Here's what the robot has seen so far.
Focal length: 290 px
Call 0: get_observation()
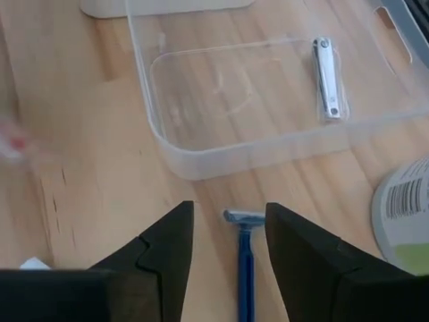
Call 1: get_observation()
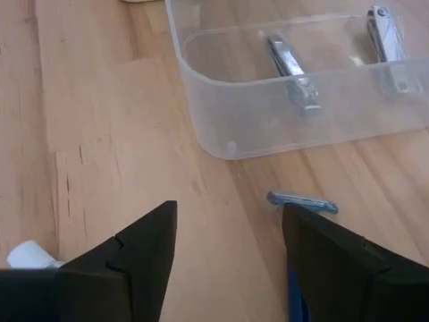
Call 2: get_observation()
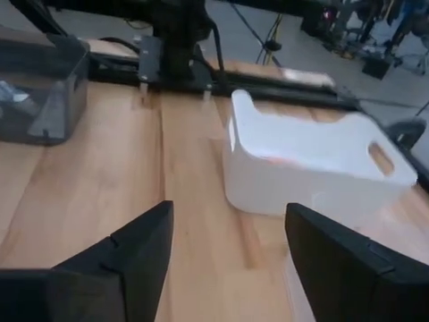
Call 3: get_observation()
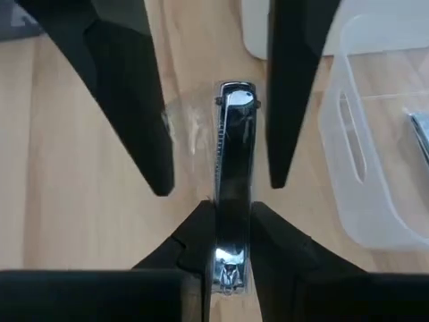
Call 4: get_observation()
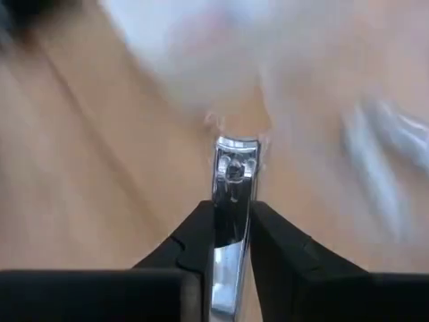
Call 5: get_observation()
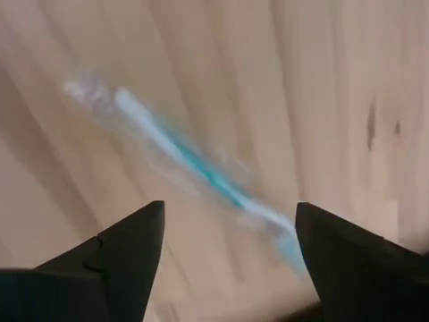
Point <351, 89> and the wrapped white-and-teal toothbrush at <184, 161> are 10.1 cm apart.
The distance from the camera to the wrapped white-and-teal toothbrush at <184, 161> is 15.3 cm.
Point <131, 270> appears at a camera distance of 7.4 cm.
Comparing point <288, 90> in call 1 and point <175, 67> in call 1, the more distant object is point <175, 67> in call 1.
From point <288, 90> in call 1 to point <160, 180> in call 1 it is 9.8 cm.
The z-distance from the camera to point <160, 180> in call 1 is 18.5 cm.
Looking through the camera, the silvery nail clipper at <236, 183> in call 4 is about 10.3 cm away.
